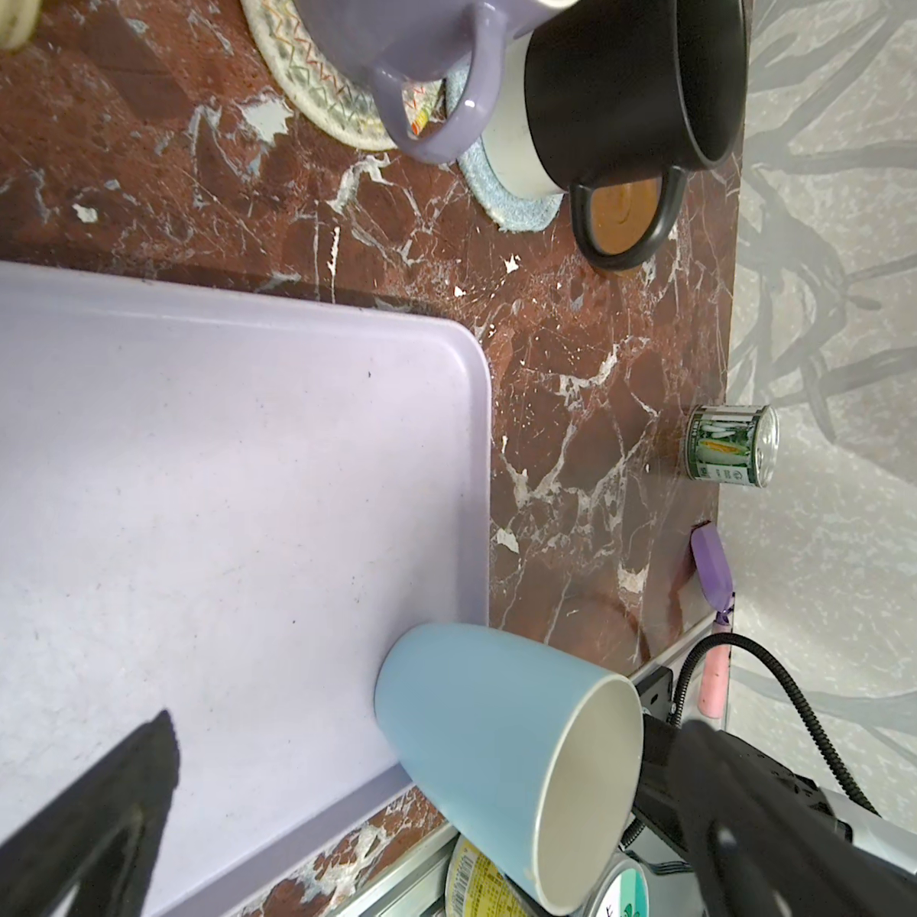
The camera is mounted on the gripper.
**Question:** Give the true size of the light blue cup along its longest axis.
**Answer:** approximately 12.0 centimetres

